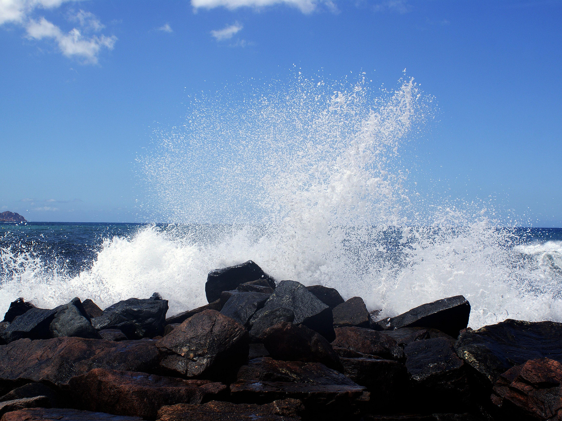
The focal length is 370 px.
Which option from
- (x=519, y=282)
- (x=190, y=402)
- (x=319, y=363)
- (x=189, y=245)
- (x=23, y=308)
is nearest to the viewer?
(x=190, y=402)

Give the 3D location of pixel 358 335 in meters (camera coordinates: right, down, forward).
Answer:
(0.95, 1.53, 4.47)

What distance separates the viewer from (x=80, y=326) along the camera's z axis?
5.02 m

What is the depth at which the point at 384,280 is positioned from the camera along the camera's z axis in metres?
7.93

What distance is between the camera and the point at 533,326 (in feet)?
17.1

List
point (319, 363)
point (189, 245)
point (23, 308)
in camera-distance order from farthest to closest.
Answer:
point (189, 245) → point (23, 308) → point (319, 363)

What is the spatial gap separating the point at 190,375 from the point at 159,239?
316 inches

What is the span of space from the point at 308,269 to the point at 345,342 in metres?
4.18

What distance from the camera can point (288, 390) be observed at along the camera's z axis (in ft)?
9.78

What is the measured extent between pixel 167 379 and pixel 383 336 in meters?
2.55

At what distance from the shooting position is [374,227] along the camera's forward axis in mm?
9778

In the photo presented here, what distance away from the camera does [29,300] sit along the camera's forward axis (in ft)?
26.5

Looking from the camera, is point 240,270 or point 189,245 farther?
point 189,245

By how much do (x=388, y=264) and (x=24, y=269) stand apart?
29.4ft

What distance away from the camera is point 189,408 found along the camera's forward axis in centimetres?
264

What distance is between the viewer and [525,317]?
698 cm

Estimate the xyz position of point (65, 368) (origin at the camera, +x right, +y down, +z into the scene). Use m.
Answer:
(-2.15, 1.58, 3.73)

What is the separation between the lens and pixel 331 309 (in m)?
5.76

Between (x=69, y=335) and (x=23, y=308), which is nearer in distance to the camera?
(x=69, y=335)

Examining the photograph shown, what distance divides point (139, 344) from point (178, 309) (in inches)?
154

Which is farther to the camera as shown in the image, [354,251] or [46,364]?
[354,251]

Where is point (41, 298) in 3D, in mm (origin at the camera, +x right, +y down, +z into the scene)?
(-5205, 1911, 8146)

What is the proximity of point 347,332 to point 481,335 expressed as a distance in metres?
1.75
